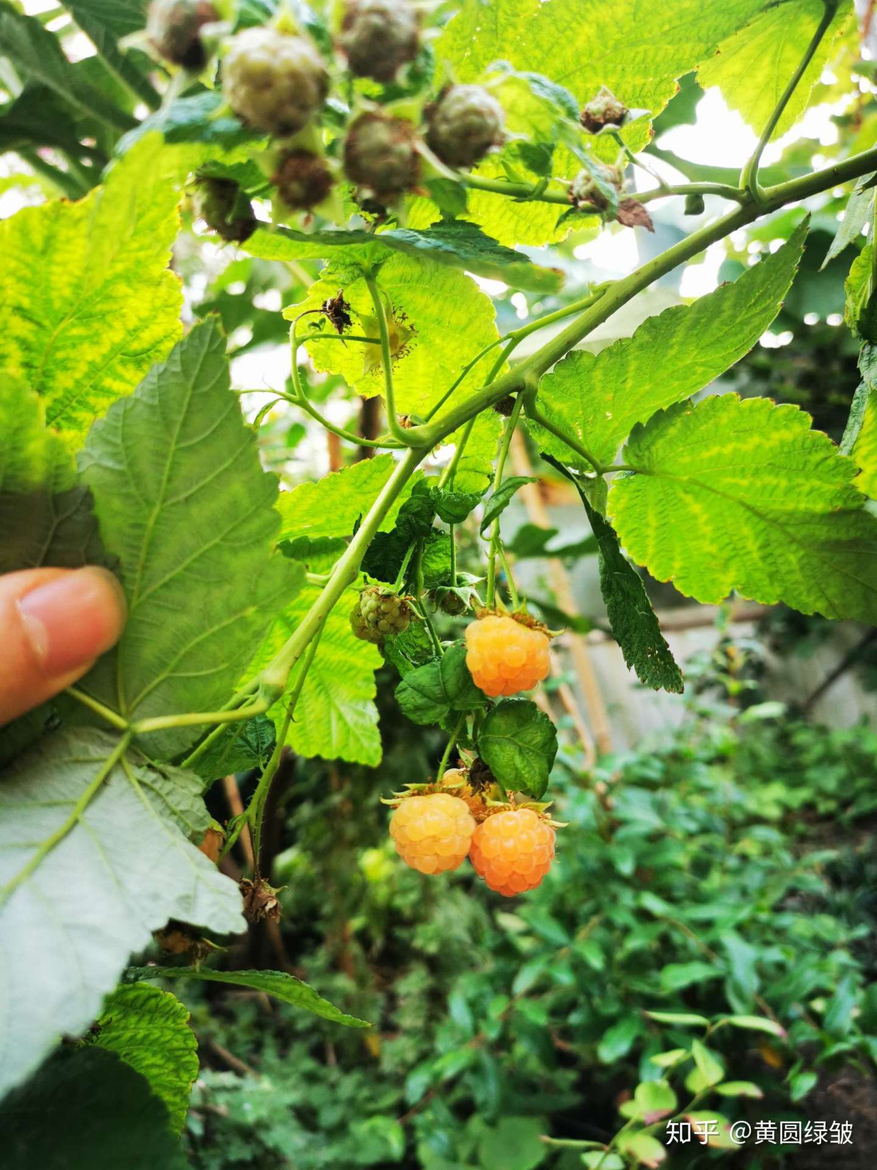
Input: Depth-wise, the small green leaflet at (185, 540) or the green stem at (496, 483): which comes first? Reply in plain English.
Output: Pretty sure it's the small green leaflet.
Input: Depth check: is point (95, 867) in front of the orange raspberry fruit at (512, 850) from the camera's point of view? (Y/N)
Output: Y
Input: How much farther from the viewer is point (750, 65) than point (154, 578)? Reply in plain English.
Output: Point (750, 65) is farther by 101 mm.
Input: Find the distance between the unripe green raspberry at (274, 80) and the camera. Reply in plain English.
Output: The unripe green raspberry at (274, 80) sits about 143 mm away.
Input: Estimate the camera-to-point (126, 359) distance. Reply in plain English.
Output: 210 mm.
